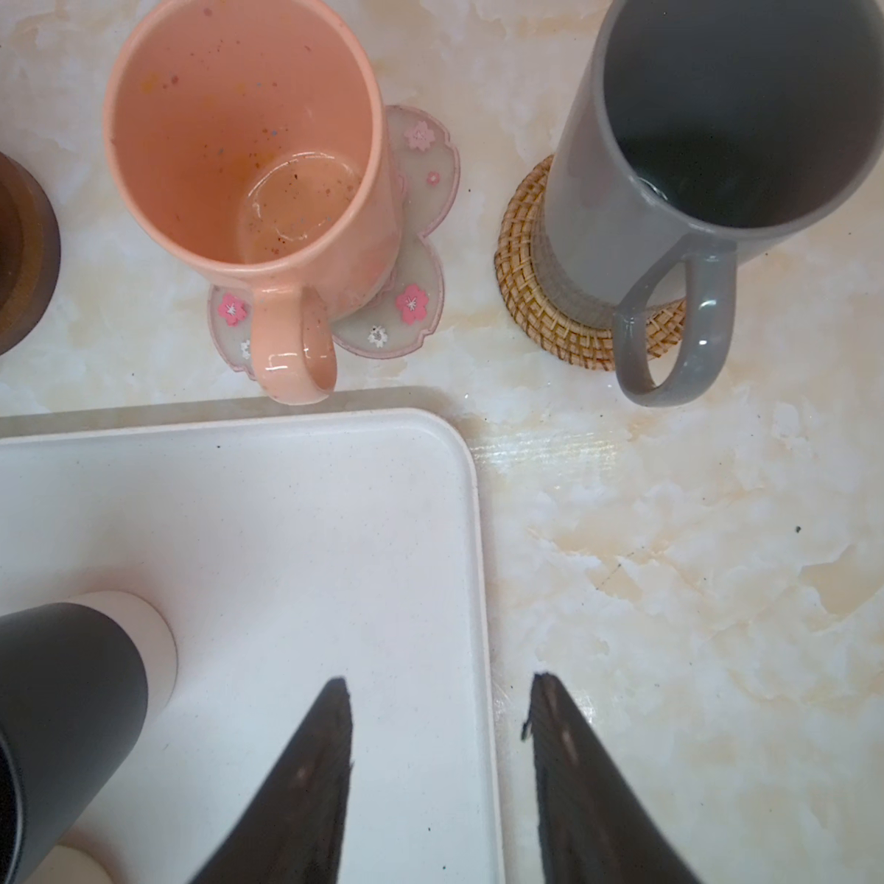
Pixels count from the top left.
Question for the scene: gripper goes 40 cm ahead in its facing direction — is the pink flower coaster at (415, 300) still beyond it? no
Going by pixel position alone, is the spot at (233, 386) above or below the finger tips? above
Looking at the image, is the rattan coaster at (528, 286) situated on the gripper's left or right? right
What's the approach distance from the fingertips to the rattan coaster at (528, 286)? approx. 18.5 cm
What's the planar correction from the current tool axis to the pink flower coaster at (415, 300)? left 0.8 cm, then up 2.7 cm
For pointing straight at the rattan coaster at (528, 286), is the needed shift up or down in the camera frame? up
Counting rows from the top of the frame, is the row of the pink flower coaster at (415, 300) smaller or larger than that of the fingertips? smaller
